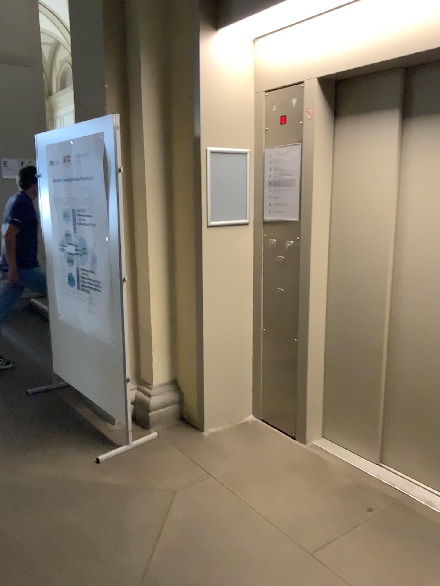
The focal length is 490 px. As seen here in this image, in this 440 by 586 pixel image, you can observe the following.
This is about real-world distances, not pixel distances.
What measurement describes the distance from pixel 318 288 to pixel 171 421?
1.33m

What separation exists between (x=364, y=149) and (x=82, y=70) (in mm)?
1922

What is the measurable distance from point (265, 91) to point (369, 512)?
2.35 meters

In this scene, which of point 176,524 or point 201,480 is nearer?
point 176,524

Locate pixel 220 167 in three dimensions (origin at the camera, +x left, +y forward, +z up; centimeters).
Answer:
(1, 294, 75)

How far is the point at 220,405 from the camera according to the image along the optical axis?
322cm

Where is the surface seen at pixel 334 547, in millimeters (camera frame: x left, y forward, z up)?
(-493, 2125, -1110)

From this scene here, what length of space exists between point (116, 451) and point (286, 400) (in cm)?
107

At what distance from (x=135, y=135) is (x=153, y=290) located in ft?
3.27

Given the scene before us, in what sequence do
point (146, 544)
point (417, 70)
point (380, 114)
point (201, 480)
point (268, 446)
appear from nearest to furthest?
1. point (146, 544)
2. point (417, 70)
3. point (380, 114)
4. point (201, 480)
5. point (268, 446)

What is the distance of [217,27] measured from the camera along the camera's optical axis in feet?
9.02

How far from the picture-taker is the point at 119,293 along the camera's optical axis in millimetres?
2898

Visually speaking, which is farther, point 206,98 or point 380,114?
point 206,98

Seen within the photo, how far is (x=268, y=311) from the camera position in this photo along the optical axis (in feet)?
10.3

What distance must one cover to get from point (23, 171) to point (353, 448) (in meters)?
3.44

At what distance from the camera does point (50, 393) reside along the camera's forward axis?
12.3 feet

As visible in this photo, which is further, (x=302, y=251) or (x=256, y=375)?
(x=256, y=375)

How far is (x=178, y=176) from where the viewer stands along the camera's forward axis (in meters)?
3.02

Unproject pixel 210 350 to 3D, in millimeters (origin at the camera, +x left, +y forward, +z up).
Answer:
(64, 3092, -372)

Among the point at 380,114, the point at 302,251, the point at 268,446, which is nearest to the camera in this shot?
the point at 380,114

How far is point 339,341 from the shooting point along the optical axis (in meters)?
2.88

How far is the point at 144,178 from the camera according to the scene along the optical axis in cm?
311

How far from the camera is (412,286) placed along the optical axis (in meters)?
2.47
